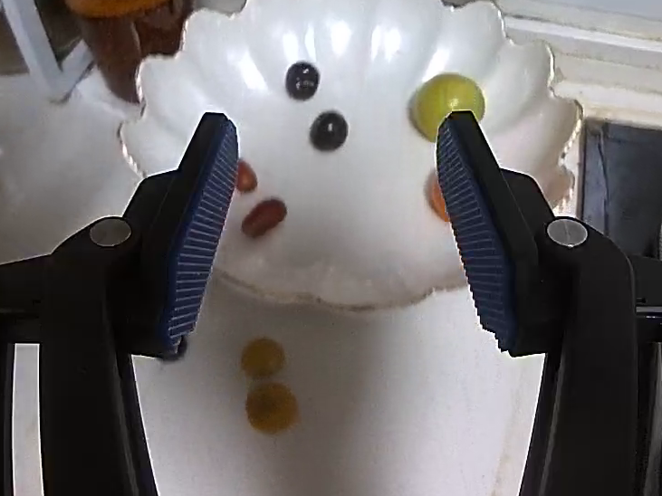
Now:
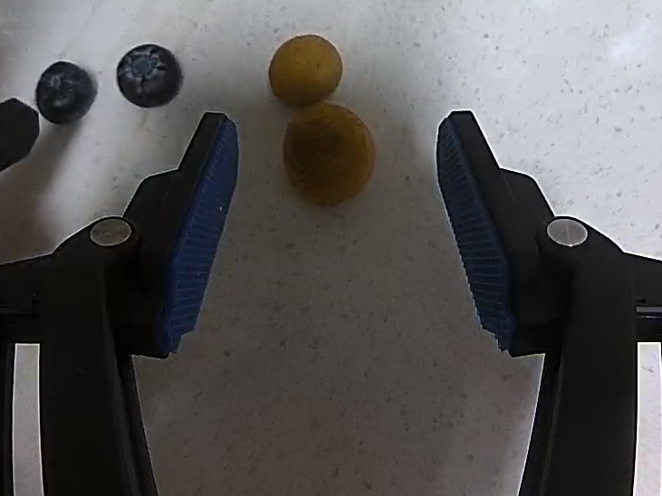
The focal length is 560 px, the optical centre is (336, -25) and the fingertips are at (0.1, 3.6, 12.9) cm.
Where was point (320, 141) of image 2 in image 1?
[267, 404]
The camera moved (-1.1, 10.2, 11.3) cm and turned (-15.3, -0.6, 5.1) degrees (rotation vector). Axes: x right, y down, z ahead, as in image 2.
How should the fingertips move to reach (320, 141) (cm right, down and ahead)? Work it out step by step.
Match in image 1: (267, 404)
Lens distortion: too large to triangulate
Estimated depth ≈ 14.5 cm
Right of the camera = (x − centre x) × depth ÷ focal length = (320 − 336) × 14.5 ÷ 560 = -0.4 cm
Down from the camera = (y − centre y) × depth ÷ focal length = (141 − (-25)) × 14.5 ÷ 560 = 4.3 cm
Offset = (right, down, depth) − fingertips = (-0.4, 4.3, 14.5) − (0.1, 3.6, 12.9) = (-0.5, 0.7, 1.6) cm
Would the fingertips close on that exact spot? maybe
